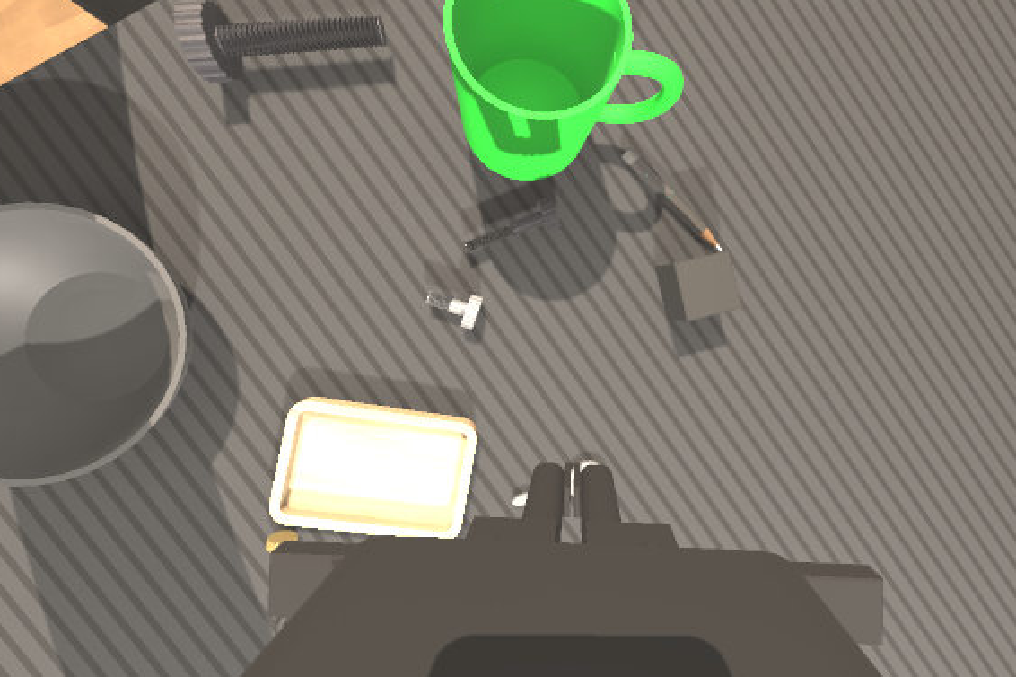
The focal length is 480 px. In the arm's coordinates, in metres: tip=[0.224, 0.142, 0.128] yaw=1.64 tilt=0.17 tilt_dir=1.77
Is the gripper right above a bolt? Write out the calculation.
Bolt: pixel (458, 307)
Spot straight below the gripper: (541, 400)
Offset right in the picture ≈ -0.049 m
Offset up in the picture ≈ 0.055 m
Picture right, in the arm's axes = (cos(yaw), sin(yaw)) = (cos(1.64), sin(1.64)) = (-0.069, 0.998)
Picture up, in the arm's axes = (-sin(yaw), cos(yaw)) = (-0.998, -0.069)
Move = offset right × picture right + offset up × picture up = -0.049 × (-0.069, 0.998) + 0.055 × (-0.998, -0.069) = (-0.052, -0.053) m
Goal = tip + move = (0.224, 0.142) + (-0.052, -0.053) = (0.172, 0.089) m
Length of the move = √((-0.052)² + (-0.053)²) = 0.074 m
Lined up (within 0.02 m)? 0.074 ≥ 0.02, so no
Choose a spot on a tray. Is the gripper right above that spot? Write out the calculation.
Tray: pixel (372, 469)
Spot straight below the gripper: (541, 400)
Offset right in the picture ≈ -0.094 m
Offset up in the picture ≈ -0.038 m
Picture right, in the arm's axes = (cos(yaw), sin(yaw)) = (cos(1.64), sin(1.64)) = (-0.069, 0.998)
Picture up, in the arm's axes = (-sin(yaw), cos(yaw)) = (-0.998, -0.069)
Move = offset right × picture right + offset up × picture up = -0.094 × (-0.069, 0.998) + (-0.038) × (-0.998, -0.069) = (0.044, -0.091) m
Goal = tip + move = (0.224, 0.142) + (0.044, -0.091) = (0.268, 0.051) m
Length of the move = √(0.044² + (-0.091)²) = 0.101 m
Lined up (within 0.02 m)? 0.101 ≥ 0.02, so no
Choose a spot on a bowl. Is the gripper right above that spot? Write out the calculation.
Bowl: pixel (76, 342)
Spot straight below the gripper: (541, 400)
Offset right in the picture ≈ -0.244 m
Offset up in the picture ≈ 0.031 m
Picture right, in the arm's axes = (cos(yaw), sin(yaw)) = (cos(1.64), sin(1.64)) = (-0.069, 0.998)
Picture up, in the arm's axes = (-sin(yaw), cos(yaw)) = (-0.998, -0.069)
Move = offset right × picture right + offset up × picture up = -0.244 × (-0.069, 0.998) + 0.031 × (-0.998, -0.069) = (-0.014, -0.246) m
Goal = tip + move = (0.224, 0.142) + (-0.014, -0.246) = (0.210, -0.104) m
Length of the move = √((-0.014)² + (-0.246)²) = 0.246 m
Lined up (within 0.02 m)? 0.246 ≥ 0.02, so no
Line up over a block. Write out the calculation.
Block: pixel (699, 286)
Spot straight below the gripper: (541, 400)
Offset right in the picture ≈ 0.082 m
Offset up in the picture ≈ 0.070 m
Picture right, in the arm's axes = (cos(yaw), sin(yaw)) = (cos(1.64), sin(1.64)) = (-0.069, 0.998)
Picture up, in the arm's axes = (-sin(yaw), cos(yaw)) = (-0.998, -0.069)
Move = offset right × picture right + offset up × picture up = 0.082 × (-0.069, 0.998) + 0.070 × (-0.998, -0.069) = (-0.076, 0.077) m
Goal = tip + move = (0.224, 0.142) + (-0.076, 0.077) = (0.148, 0.219) m
Length of the move = √((-0.076)² + 0.077²) = 0.108 m
Lined up already (within 0.02 m)? 0.108 ≥ 0.02, so no
